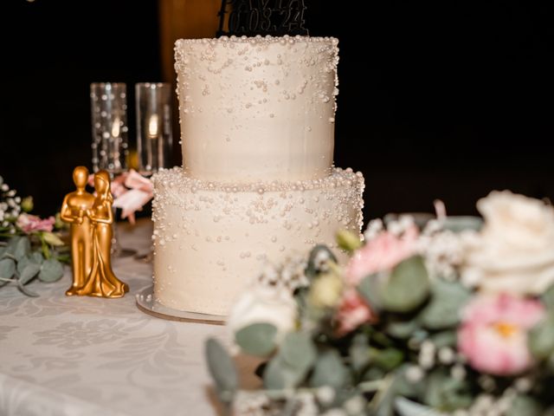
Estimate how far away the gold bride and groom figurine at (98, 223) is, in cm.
214.3
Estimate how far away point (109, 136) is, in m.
2.641
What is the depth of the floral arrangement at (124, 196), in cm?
238.1
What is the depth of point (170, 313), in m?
1.946
